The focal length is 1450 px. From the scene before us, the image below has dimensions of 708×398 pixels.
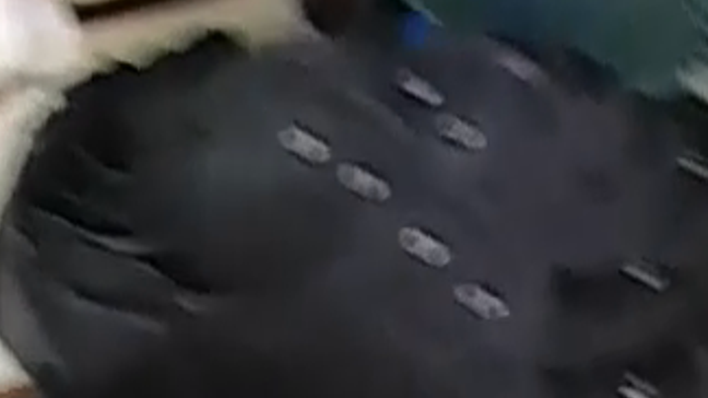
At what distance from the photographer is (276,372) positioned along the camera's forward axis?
1.914ft

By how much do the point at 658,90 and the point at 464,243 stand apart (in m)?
0.19

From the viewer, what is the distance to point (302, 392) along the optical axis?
0.59 meters

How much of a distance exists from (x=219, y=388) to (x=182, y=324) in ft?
0.13

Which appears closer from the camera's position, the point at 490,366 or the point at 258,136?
the point at 490,366

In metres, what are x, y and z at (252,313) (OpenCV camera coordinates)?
(-0.039, 0.045, 0.561)

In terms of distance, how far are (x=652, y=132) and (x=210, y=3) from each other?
0.998ft

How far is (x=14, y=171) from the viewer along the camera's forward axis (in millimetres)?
650

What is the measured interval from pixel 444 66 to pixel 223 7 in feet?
1.00

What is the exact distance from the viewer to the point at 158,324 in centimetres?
56.8

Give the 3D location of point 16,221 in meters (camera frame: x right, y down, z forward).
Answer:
(-0.144, 0.010, 0.620)

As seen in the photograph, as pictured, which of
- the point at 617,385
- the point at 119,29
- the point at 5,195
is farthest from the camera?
the point at 119,29

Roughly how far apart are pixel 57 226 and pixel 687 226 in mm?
258

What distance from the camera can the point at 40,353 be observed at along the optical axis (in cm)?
65.0

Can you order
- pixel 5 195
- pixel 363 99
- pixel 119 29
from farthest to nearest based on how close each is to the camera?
pixel 119 29 > pixel 5 195 > pixel 363 99

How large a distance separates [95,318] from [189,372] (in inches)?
1.72

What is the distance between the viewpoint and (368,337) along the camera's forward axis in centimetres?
55.5

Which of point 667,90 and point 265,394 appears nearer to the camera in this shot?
point 265,394

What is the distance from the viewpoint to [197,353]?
577 mm

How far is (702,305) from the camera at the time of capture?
54.2cm

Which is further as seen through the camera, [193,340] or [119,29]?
[119,29]

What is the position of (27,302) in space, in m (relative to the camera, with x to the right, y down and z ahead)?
(-0.144, 0.046, 0.640)

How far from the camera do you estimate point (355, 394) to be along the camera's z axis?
22.70 inches
